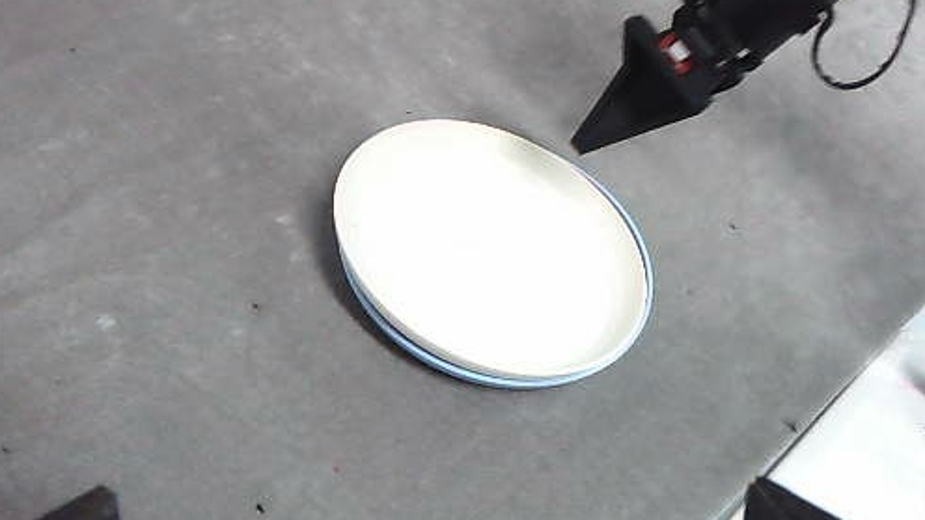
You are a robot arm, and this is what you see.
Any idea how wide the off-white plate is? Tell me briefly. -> The off-white plate: about 0.203 m.
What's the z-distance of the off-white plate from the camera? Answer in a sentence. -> The depth is 0.539 m.
